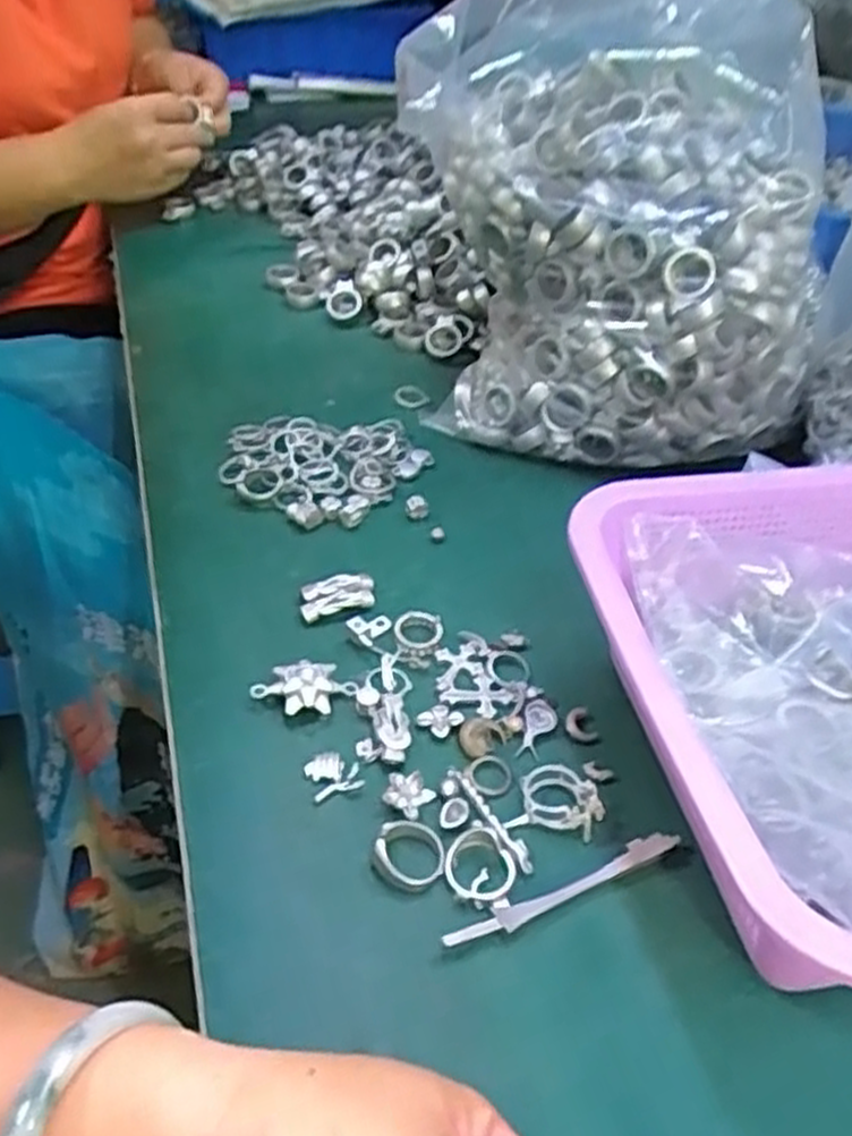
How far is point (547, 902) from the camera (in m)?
0.329
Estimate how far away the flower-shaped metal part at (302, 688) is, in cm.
38.9
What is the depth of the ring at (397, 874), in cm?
33.5
